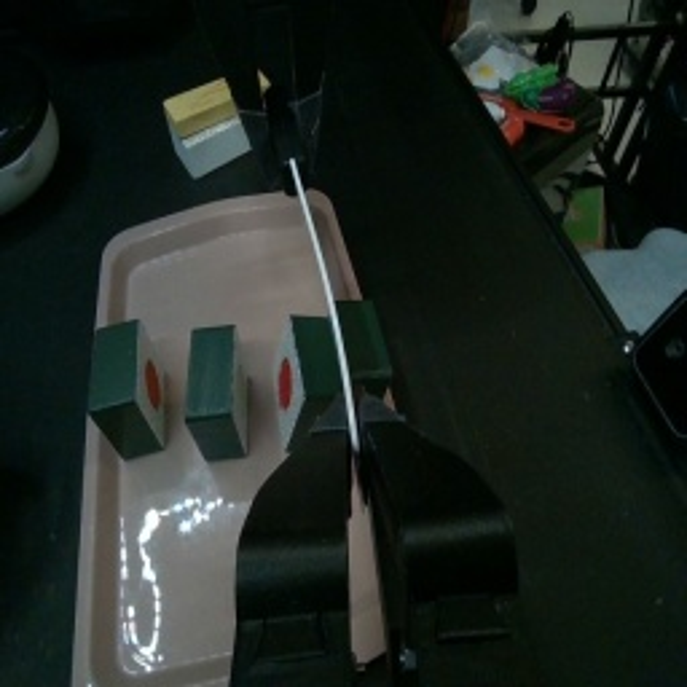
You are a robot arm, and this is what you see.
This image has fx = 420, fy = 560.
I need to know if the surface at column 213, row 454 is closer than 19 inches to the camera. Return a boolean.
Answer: true
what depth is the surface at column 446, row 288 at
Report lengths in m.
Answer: The surface at column 446, row 288 is at a depth of 0.300 meters.
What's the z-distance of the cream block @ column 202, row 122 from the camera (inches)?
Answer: The range from the camera to the cream block @ column 202, row 122 is 13.4 inches.
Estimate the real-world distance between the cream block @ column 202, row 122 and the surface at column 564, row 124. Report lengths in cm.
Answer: distance from the cream block @ column 202, row 122 to the surface at column 564, row 124 is roughly 70.6 centimeters
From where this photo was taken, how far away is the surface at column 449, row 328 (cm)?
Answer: From the lens, the surface at column 449, row 328 is about 28.4 centimeters away.
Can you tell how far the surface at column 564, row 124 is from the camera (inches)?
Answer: The distance from the camera to the surface at column 564, row 124 is 30.6 inches.
